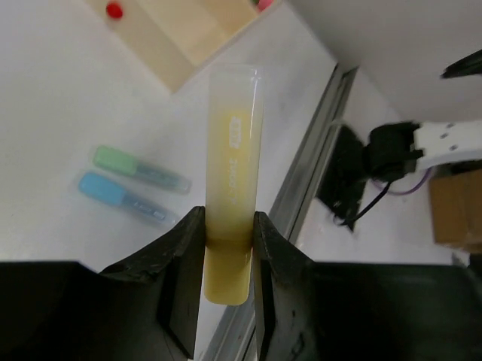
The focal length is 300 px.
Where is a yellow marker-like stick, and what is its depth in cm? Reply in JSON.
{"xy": [236, 89], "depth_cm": 12.2}
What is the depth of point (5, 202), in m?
0.278
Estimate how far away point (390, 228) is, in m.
0.641
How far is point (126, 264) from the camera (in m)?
0.079
